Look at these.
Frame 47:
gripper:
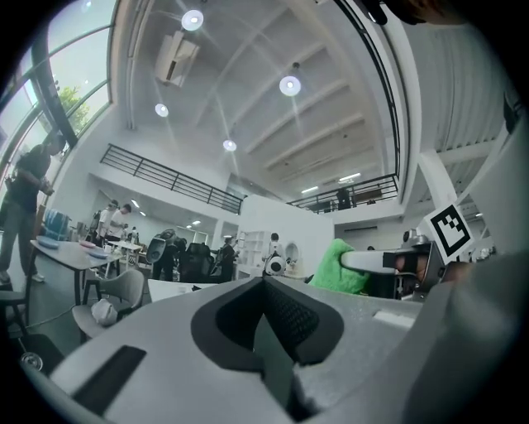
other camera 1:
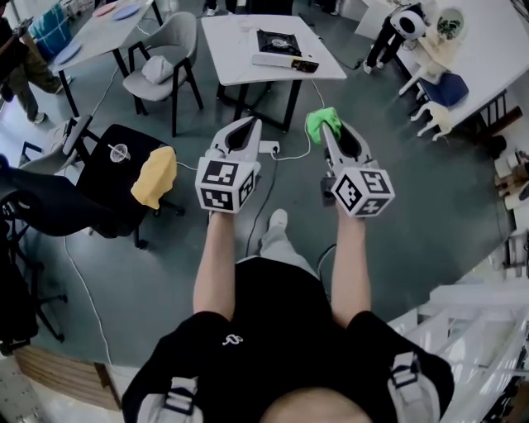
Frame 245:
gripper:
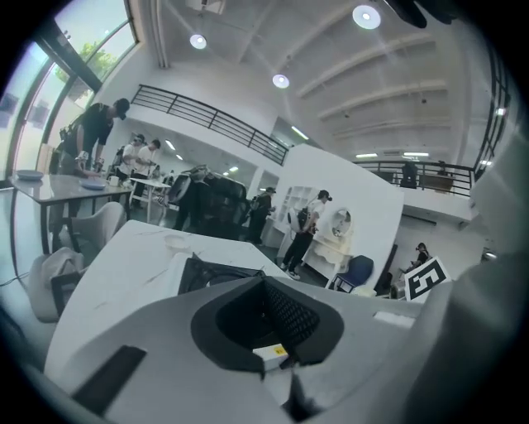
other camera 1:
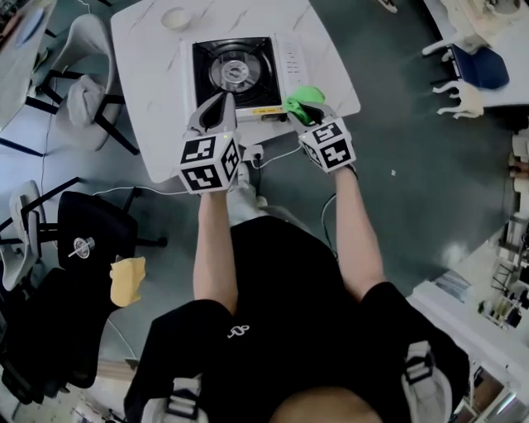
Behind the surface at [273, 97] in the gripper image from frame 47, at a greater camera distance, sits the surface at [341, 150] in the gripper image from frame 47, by 1.50 m.
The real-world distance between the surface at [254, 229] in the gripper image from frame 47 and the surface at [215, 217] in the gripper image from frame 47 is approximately 1.74 m.
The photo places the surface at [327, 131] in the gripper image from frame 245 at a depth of 5.40 m.
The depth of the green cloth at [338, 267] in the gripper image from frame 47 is 0.17 m.
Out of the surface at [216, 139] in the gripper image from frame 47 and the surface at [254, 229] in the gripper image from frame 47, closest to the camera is the surface at [254, 229] in the gripper image from frame 47.
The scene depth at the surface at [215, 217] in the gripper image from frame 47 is 4.91 m.
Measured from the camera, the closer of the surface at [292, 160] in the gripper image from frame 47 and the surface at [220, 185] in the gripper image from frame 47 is the surface at [220, 185] in the gripper image from frame 47.
